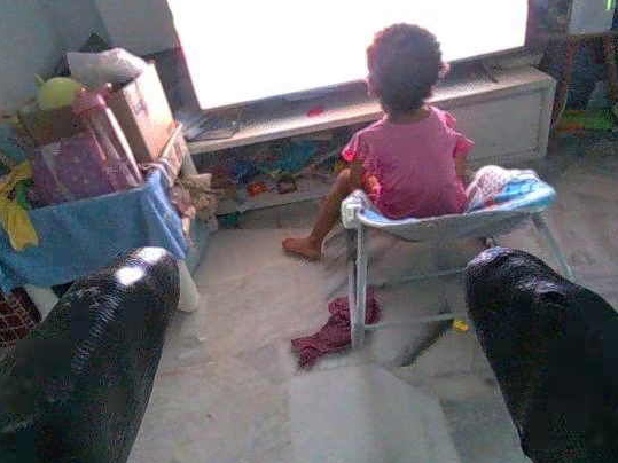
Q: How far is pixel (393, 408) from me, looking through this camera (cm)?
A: 96.5 cm
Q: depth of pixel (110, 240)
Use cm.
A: 116.2 cm
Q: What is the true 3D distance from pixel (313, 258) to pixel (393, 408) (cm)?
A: 57.3 cm
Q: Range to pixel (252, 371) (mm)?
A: 1110 mm
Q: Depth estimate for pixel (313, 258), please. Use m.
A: 1.433 m
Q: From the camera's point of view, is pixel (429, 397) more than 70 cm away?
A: yes
